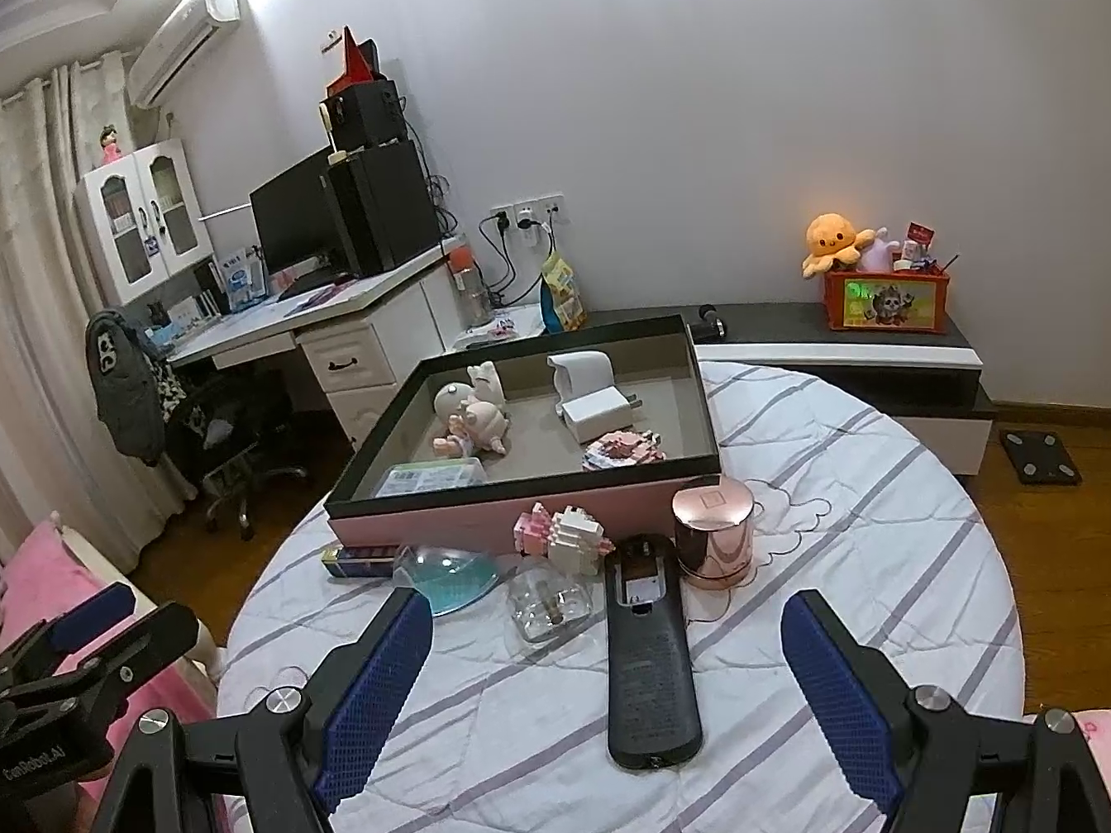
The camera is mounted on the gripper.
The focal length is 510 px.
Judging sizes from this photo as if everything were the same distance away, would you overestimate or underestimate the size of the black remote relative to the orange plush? Overestimate.
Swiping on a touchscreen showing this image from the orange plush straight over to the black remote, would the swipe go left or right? Left.
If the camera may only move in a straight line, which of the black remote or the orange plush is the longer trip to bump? The orange plush.
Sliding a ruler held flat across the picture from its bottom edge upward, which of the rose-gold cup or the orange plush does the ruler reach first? The rose-gold cup.
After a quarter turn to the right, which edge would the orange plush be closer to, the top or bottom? Bottom.
